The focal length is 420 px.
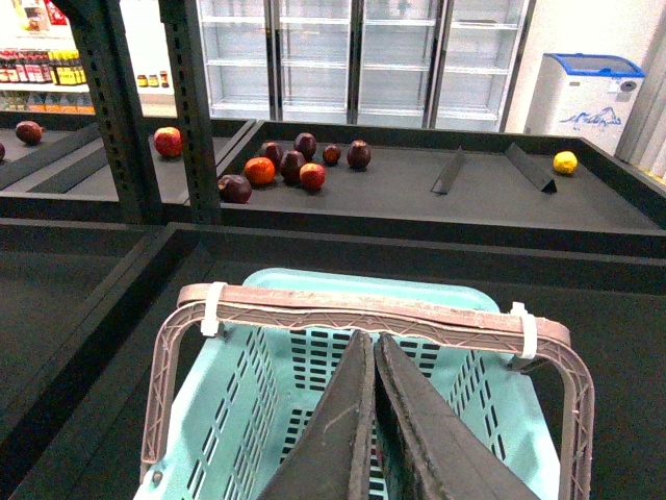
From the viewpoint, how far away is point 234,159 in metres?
1.21

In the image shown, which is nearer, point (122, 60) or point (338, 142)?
point (122, 60)

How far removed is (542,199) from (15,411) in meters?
1.23

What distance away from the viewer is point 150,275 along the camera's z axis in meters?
0.72

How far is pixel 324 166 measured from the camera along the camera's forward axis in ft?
4.57

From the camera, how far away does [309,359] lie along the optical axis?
53.6cm

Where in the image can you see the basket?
[313,284]

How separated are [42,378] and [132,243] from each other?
39.1 centimetres

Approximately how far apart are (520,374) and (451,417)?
0.33 m

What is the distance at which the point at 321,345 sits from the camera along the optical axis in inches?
20.76

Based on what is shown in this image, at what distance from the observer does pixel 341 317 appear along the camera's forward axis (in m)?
0.27

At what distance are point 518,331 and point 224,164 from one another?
1.03 m

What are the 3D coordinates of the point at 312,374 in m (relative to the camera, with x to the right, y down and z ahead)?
(-0.026, 0.156, 0.545)

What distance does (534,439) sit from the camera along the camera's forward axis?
0.31m

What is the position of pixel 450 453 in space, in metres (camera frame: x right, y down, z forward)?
(0.018, 0.030, 0.062)

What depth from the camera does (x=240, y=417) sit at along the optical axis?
41.2 cm

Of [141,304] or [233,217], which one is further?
[233,217]

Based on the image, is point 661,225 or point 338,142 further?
point 338,142
